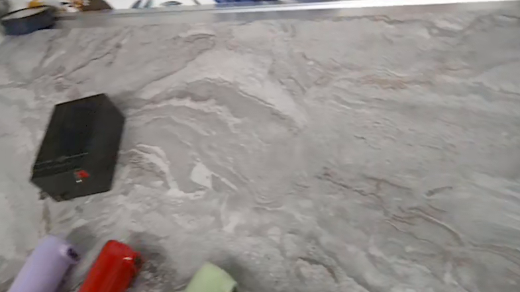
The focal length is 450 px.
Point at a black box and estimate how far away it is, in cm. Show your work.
Pixel: (76, 160)
Edge pixels: (66, 199), (89, 97)
Span in the image = √((89 − 66)² + (199 − 97)²) = 105 px
Actual span ≈ 11.0 cm
Depth = focal length × actual span / span in the image = 450 × 11.0 / 105 = 47.1 cm
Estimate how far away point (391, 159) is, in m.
0.42
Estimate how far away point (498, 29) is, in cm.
46.4
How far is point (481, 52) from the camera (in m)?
0.46
